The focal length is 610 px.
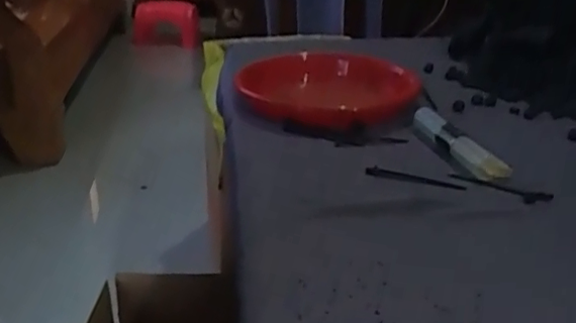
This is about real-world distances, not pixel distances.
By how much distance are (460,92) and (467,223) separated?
0.418 meters

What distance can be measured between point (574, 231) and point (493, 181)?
0.339 feet

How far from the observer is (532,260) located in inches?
21.50

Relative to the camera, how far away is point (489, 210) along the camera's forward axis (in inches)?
23.85

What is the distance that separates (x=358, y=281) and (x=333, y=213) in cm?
11.0

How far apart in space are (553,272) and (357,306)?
0.201 meters

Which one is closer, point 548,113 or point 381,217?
point 381,217

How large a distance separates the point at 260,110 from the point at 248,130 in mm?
34

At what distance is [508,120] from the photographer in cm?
85.4

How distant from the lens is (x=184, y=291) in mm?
865

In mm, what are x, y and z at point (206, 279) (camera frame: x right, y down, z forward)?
(-114, 164, 852)

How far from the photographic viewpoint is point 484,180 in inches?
26.11

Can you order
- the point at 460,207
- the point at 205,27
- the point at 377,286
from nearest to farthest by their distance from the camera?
the point at 377,286, the point at 460,207, the point at 205,27

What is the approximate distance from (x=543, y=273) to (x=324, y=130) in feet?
1.071

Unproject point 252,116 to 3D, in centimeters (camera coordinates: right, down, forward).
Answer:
(-4.8, -6.0, 81.7)

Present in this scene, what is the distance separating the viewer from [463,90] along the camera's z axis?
0.936 m

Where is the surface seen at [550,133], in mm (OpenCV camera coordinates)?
(349, -37, 813)

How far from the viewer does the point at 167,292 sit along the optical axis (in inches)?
34.35

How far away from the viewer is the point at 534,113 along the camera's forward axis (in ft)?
2.784

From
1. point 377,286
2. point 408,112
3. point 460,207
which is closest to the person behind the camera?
point 377,286

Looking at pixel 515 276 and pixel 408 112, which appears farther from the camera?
pixel 408 112

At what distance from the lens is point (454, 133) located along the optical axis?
0.735 m

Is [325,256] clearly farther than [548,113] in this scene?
No
